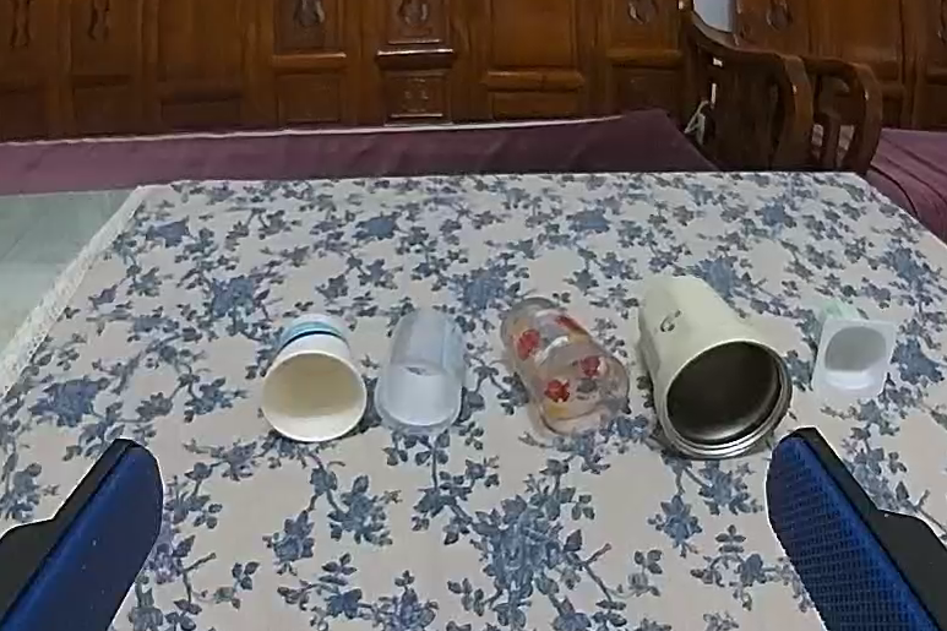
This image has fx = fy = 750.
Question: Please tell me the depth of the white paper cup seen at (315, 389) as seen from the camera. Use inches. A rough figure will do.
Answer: 19 in

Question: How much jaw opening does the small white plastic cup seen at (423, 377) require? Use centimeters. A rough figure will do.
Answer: 5 cm

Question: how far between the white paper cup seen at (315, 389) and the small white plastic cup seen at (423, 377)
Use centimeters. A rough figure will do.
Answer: 7 cm

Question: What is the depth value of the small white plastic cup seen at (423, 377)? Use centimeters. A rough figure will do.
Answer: 50 cm

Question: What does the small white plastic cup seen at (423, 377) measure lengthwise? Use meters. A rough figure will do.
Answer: 0.09 m

